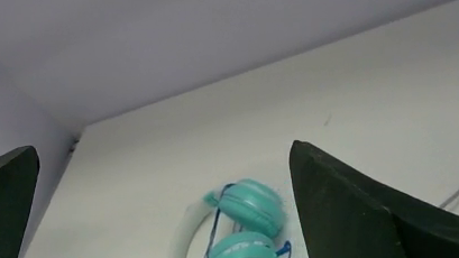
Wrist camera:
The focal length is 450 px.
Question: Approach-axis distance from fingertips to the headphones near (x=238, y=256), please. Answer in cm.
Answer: 10.5 centimeters in the pointing direction.

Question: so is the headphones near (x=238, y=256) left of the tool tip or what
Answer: No.

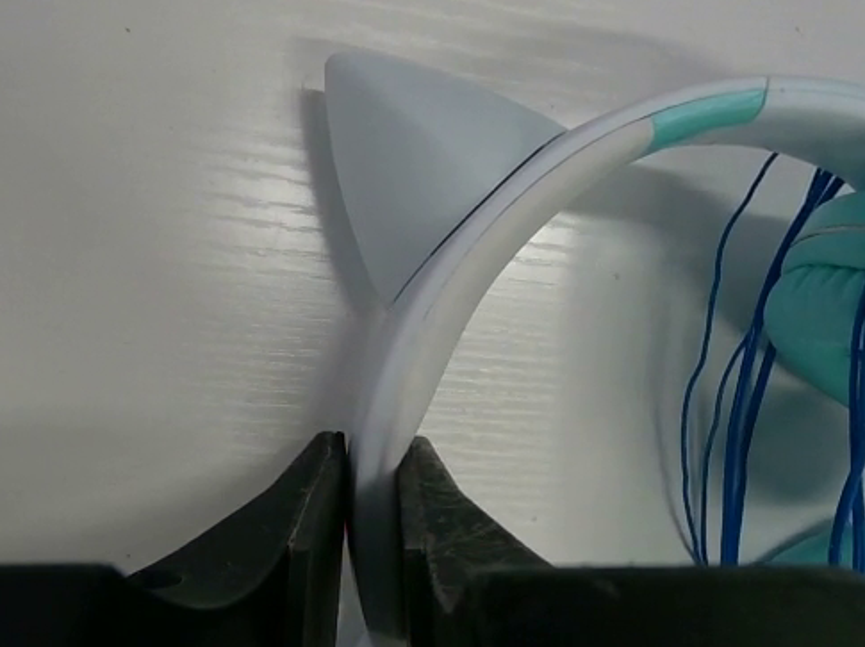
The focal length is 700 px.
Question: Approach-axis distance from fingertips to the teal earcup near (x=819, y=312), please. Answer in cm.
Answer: 1.4 centimeters in the pointing direction.

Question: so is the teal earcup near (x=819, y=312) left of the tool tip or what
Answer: No.

